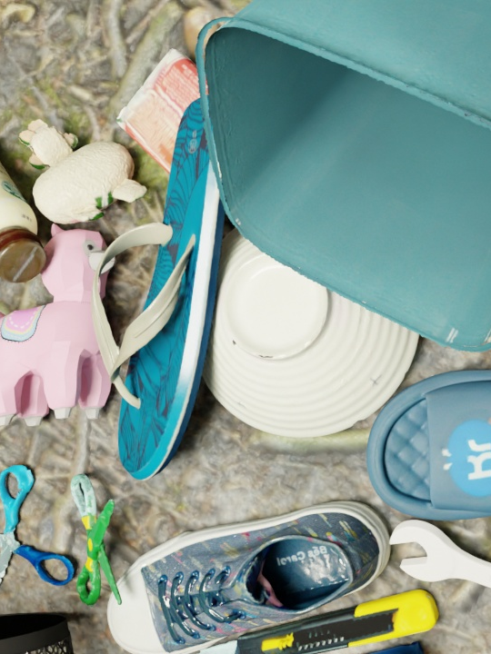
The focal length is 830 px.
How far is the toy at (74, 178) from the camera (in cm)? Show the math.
Edge pixels: (32, 189), (147, 190)
Actual span parallel to the image plane: about 9.2 cm
Span in the image = sqrt((147 - 32)^2 + (190 - 189)^2) = 115 px
Distance from the camera = focal length * actual span / span in the image = 830 * 9.2 / 115 = 66.4 cm
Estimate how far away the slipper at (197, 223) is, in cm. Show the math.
Edge pixels: (200, 101), (127, 472)
Actual span parallel to the image plane: about 27.4 cm
Span in the image = sqrt((200 - 127)^2 + (472 - 101)^2) = 378 px
Distance from the camera = focal length * actual span / span in the image = 830 * 27.4 / 378 = 60.2 cm
